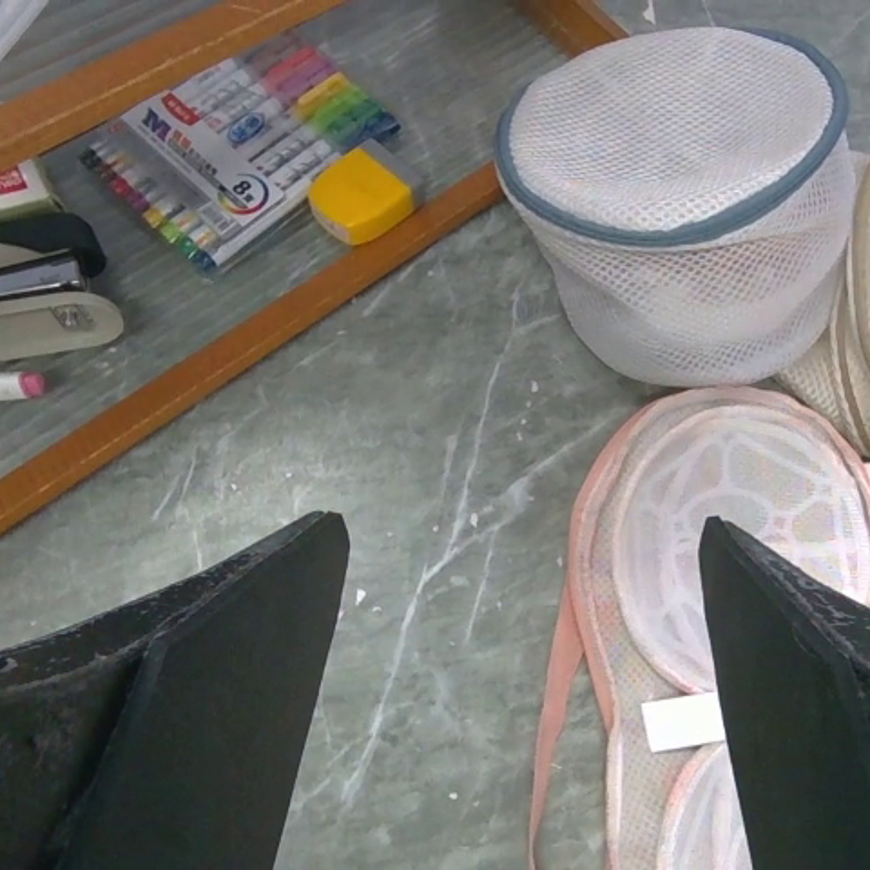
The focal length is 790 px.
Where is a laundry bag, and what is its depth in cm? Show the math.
Position in the image: (676, 176)
Endpoints: (528, 222), (853, 194)
Apparent size = √((853 − 528)² + (222 − 194)²) = 326 px
True size ≈ 16.0 cm
Depth = focal length × true size ÷ apparent size = 790 × 16.0 ÷ 326 = 38.8 cm
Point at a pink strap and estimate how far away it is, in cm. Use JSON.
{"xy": [564, 662], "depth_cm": 38.3}
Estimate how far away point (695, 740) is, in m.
0.367
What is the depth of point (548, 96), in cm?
39.4
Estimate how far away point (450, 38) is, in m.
0.508
